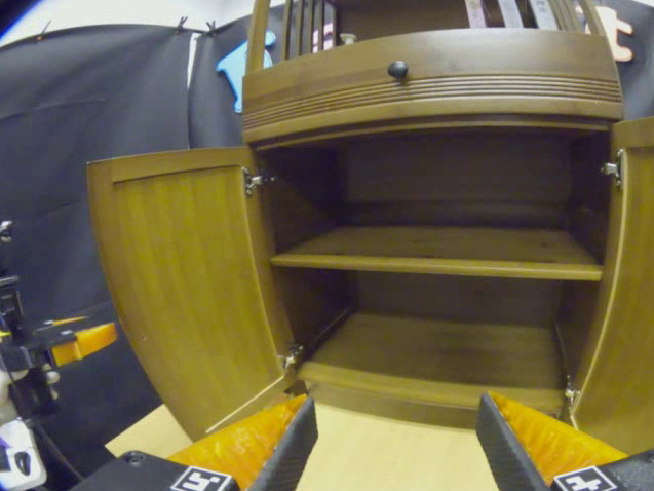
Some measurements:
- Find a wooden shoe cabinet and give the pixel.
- (434, 81)
